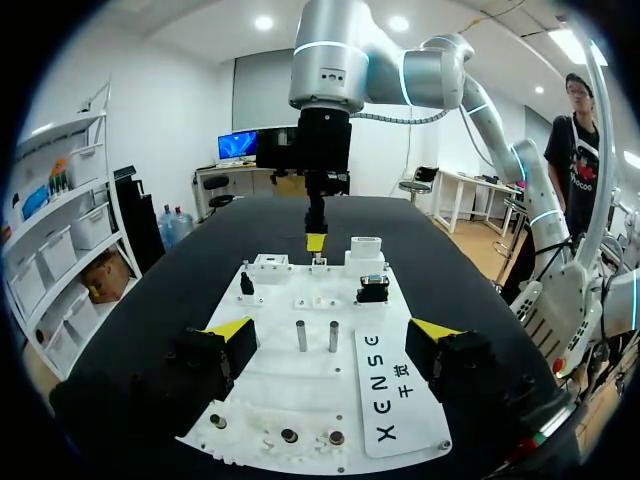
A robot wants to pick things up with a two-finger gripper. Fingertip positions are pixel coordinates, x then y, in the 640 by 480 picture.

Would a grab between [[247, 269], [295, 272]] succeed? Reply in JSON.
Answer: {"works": true}

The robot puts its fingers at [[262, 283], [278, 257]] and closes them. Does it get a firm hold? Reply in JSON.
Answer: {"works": true}

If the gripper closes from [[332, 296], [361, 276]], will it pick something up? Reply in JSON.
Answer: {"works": false, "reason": "misses"}

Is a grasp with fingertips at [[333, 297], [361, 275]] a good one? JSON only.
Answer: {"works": false, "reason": "misses"}

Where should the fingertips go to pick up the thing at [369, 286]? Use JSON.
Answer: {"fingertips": [[339, 293], [403, 300]]}

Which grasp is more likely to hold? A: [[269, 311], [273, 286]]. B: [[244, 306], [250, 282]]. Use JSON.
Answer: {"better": "B", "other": "misses"}

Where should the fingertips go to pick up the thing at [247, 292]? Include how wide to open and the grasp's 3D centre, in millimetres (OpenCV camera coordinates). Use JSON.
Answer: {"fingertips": [[227, 301], [269, 286]], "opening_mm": 60, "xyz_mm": [-105, 64, 255]}

